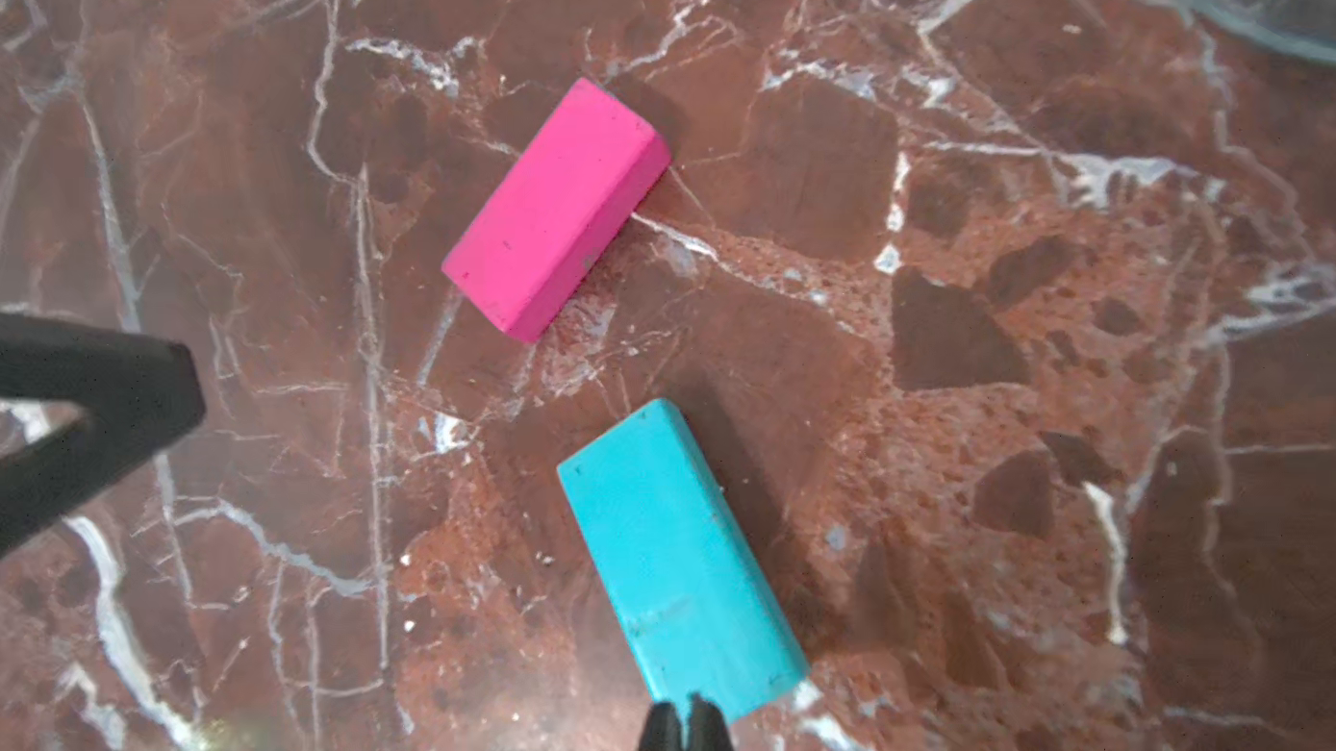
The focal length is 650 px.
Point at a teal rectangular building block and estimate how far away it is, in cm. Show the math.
Pixel: (710, 637)
Opposite edges: (612, 601), (743, 536)
Span in the image = sqrt((743 - 612)**2 + (601 - 536)**2) = 146 px
Actual span ~ 3.1 cm
Distance from the camera = focal length * actual span / span in the image = 650 * 3.1 / 146 = 13.8 cm
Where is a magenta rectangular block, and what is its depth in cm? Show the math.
Pixel: (594, 160)
Opposite edges: (482, 310), (630, 111)
Span in the image = sqrt((630 - 482)**2 + (310 - 111)**2) = 248 px
Actual span ~ 5.9 cm
Distance from the camera = focal length * actual span / span in the image = 650 * 5.9 / 248 = 15.5 cm
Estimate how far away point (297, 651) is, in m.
0.18
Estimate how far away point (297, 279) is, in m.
0.21
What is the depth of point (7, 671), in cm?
21.3
